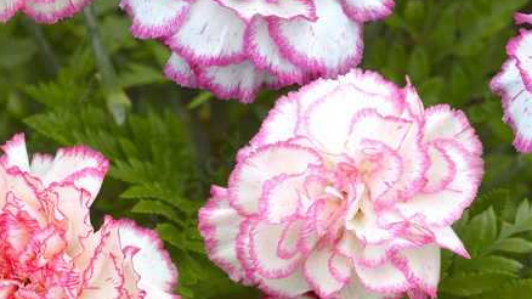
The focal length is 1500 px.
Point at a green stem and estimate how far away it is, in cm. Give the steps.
Location: (106, 69)
Edges: (86, 6), (123, 123)
Size in the image = sqrt((123 - 86)**2 + (123 - 6)**2) = 123 px
Real size ~ 3.2 cm
Depth = focal length * real size / size in the image = 1500 * 3.2 / 123 = 39.0 cm
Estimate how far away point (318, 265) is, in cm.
32.8
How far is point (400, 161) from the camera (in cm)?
32.8
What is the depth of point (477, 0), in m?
0.44
